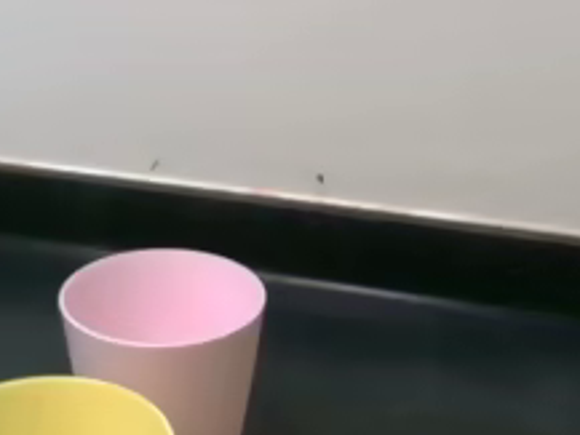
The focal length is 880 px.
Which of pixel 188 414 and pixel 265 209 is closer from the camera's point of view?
pixel 188 414

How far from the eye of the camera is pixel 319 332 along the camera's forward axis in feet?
1.518

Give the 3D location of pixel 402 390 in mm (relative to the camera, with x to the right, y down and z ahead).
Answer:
(53, 83, 416)

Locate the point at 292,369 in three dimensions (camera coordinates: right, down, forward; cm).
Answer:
(0.1, 7.6, 42.9)

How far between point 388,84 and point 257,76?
2.84 inches

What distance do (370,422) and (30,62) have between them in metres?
0.292

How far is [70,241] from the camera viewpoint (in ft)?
1.765

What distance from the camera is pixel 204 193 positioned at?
51.1cm

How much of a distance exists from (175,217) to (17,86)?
0.124 m

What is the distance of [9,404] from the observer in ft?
0.873

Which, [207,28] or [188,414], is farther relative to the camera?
[207,28]

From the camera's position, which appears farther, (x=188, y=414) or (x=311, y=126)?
(x=311, y=126)

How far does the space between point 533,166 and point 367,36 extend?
0.113 m

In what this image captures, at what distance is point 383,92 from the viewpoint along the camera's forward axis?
0.483 meters

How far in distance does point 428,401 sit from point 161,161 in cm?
21.7

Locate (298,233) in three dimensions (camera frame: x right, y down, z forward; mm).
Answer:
(4, 10, 504)

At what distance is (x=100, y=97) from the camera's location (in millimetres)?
516

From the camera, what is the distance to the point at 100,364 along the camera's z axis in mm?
303

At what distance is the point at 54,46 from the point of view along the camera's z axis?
0.510m

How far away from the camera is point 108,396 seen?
270 mm

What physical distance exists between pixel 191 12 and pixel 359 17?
0.092 meters
